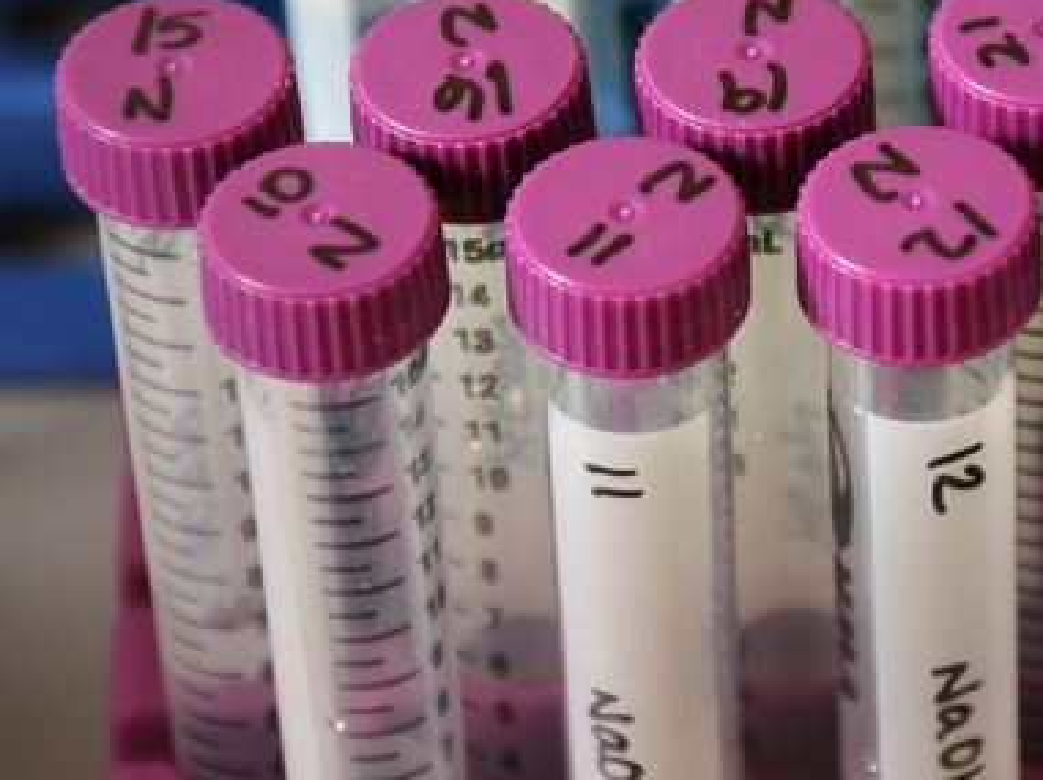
What width must the gripper clear to close on the pink plastic lid at (171,105)?
A: 79 mm B: 52 mm C: 34 mm D: 22 mm
Answer:
D: 22 mm
